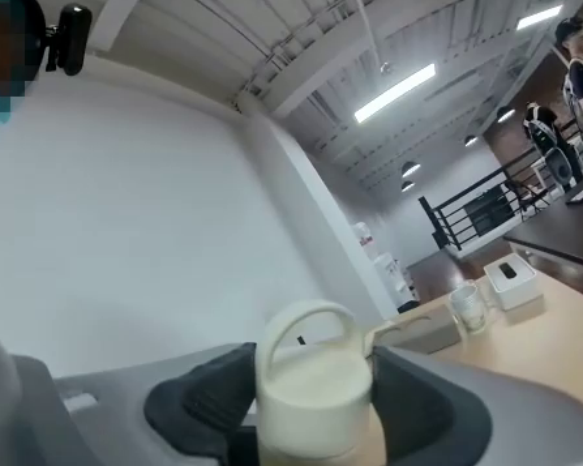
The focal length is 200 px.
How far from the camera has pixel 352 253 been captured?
145.0 cm

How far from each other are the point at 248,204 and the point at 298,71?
1476mm

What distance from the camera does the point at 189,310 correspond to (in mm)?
641

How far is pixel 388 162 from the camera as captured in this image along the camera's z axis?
5.132 metres

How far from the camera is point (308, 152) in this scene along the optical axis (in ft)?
10.933

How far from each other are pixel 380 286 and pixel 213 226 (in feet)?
4.652

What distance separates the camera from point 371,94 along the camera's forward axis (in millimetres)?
2596

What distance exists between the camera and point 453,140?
13.885ft

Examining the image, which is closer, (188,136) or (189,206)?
(189,206)

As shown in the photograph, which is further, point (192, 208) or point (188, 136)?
point (188, 136)

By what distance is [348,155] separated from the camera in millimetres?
4323

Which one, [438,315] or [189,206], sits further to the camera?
[189,206]

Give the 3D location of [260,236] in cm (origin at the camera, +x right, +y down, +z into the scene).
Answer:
(-18.6, 2.2, 116.8)

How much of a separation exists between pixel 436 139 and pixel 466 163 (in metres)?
1.090

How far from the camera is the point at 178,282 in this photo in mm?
664

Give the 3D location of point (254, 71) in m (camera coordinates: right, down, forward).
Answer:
(-0.377, -1.549, 1.621)

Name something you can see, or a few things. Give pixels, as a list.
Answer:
- cream lid (311,387)

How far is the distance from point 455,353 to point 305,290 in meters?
0.942
